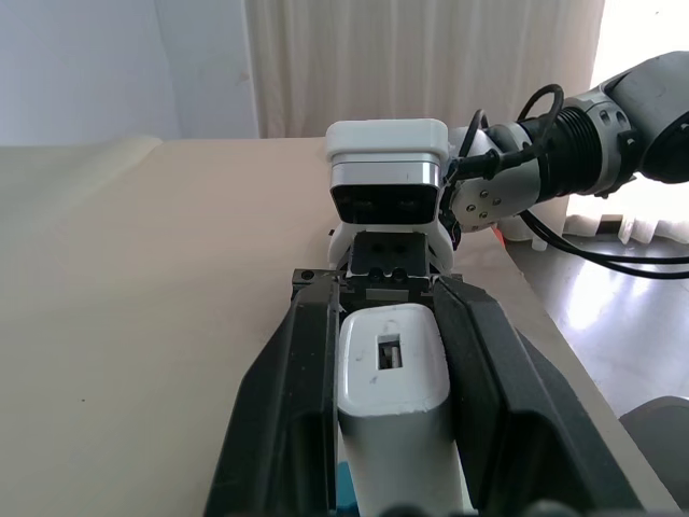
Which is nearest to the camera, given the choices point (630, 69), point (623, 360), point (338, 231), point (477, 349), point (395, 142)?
point (477, 349)

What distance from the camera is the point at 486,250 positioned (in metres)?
0.34

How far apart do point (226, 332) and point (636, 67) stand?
0.31 metres

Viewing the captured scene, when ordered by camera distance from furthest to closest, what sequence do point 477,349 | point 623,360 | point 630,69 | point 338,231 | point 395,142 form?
point 623,360, point 630,69, point 338,231, point 395,142, point 477,349

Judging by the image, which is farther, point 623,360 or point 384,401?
point 623,360

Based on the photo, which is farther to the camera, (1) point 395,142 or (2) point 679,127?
(2) point 679,127

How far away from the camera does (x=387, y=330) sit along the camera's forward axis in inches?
3.51

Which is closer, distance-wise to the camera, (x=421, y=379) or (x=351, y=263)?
(x=421, y=379)

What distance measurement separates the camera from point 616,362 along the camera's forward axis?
1147 millimetres

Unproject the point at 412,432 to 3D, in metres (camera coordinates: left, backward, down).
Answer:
(-0.012, -0.072, 0.029)

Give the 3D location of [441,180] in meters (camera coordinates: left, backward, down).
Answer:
(-0.038, -0.165, -0.031)

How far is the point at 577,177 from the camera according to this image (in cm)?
27.0

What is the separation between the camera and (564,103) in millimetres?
274

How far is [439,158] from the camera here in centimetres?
16.0

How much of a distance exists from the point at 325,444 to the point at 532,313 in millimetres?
238

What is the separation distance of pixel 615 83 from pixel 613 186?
0.222 ft

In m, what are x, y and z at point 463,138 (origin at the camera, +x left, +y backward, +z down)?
(-0.075, -0.266, -0.077)

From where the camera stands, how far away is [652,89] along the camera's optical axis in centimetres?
25.5

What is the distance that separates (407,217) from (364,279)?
0.109 feet

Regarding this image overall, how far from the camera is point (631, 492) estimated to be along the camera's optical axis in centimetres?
5.2

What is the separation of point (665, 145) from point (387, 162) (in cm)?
20.0

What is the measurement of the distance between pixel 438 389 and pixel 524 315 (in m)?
0.22

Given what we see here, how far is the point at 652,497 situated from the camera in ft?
0.52
